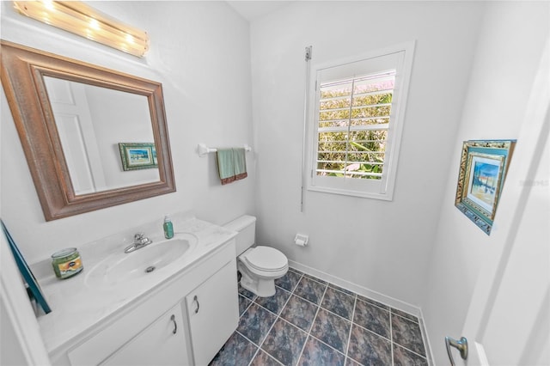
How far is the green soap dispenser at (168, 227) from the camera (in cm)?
123.0
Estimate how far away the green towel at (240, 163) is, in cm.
185.1
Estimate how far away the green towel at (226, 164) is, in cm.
169.1
